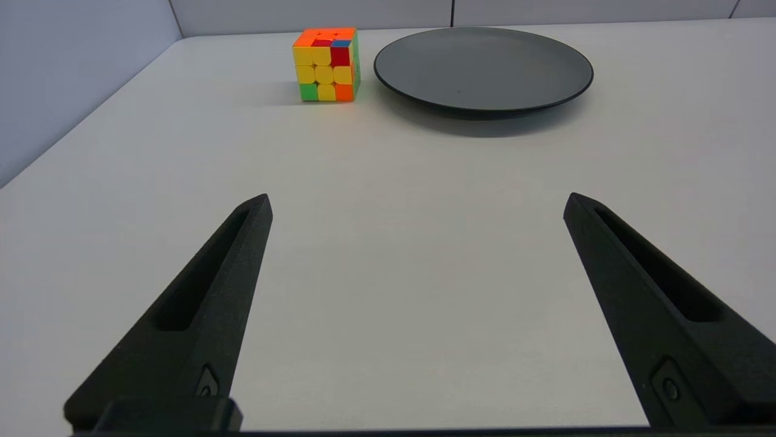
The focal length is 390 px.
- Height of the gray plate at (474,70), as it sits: 2 cm
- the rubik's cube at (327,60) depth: 38 cm
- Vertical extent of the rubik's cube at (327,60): 6 cm
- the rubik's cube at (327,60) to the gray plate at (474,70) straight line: 17 cm
